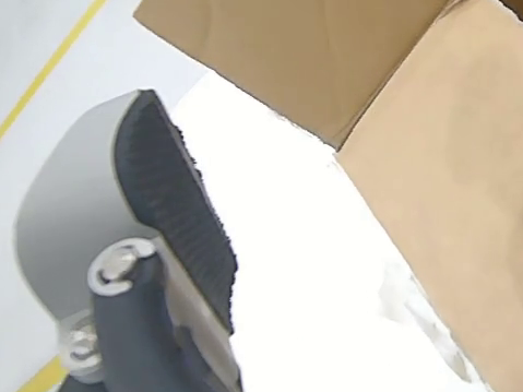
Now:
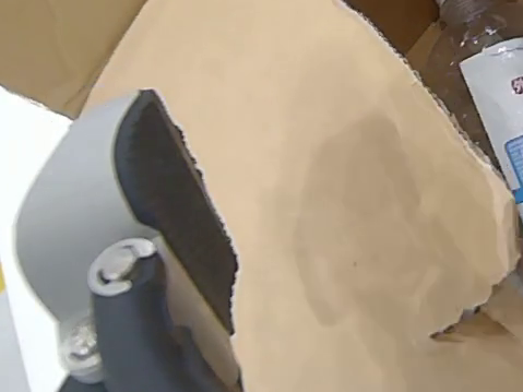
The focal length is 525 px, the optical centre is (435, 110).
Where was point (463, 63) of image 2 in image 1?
out of view
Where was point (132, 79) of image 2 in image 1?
[391, 118]
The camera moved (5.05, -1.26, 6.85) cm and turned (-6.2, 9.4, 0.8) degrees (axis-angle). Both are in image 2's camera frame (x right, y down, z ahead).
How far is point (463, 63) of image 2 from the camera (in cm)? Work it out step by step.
Match in image 1: out of view, so can't triangulate
Estimated depth ≈ 26.2 cm
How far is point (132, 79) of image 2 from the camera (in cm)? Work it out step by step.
Match in image 1: (391, 118)
Lens distortion: too large to triangulate
Estimated depth ≈ 20.4 cm
